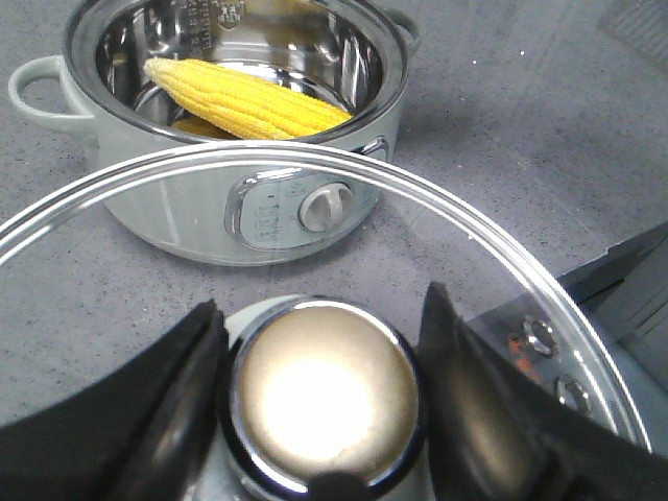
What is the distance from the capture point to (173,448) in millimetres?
83

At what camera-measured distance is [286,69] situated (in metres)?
0.485

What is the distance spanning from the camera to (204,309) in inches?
4.19

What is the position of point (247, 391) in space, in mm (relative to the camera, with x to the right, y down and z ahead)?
(-16, 31, 96)

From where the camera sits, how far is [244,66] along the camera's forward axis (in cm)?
48.2

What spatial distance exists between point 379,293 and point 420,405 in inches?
12.15

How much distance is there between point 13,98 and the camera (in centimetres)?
31.2

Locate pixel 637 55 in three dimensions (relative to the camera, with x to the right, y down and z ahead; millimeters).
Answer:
(416, -236, 710)

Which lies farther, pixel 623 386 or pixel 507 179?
pixel 507 179

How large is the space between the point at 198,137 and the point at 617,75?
60.0cm

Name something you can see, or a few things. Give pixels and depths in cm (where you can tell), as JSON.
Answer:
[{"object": "yellow corn", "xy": [245, 99], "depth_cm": 39.6}, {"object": "pot", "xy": [208, 197], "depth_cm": 32.0}, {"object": "glass lid", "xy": [501, 251]}]

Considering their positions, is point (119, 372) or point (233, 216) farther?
point (233, 216)

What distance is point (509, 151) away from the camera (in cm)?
53.9

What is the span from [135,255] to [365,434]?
0.345m

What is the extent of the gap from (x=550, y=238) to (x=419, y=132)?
0.173m

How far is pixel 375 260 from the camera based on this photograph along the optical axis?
1.398 feet

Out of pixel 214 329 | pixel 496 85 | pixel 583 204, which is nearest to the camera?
pixel 214 329

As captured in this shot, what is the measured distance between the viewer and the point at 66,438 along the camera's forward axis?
0.065 metres
